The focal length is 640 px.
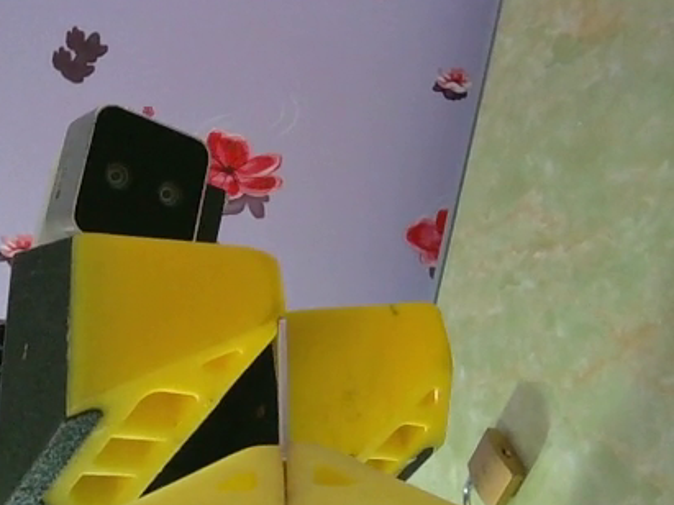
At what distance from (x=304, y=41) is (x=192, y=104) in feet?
0.457

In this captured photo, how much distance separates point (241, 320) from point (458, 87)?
26.49 inches

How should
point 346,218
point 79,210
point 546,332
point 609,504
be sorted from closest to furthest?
point 79,210 → point 609,504 → point 546,332 → point 346,218

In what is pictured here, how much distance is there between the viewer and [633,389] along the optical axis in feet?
1.326

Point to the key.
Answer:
(284, 381)

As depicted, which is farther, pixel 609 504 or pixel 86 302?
pixel 609 504

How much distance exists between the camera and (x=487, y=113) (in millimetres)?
625

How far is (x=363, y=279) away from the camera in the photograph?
0.738 metres

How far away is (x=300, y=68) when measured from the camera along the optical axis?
0.687 m

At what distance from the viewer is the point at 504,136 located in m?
0.593

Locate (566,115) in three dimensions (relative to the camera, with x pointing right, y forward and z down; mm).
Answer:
(177, 511, -107)

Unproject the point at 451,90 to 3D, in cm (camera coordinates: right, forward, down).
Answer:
(13.0, 74.0, -18.5)

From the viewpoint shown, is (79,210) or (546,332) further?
(546,332)

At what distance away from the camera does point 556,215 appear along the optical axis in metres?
0.503

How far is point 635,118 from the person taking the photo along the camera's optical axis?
1.454 feet

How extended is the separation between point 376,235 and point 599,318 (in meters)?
0.327

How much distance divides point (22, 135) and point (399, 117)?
1.329ft

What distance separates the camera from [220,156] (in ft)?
2.211
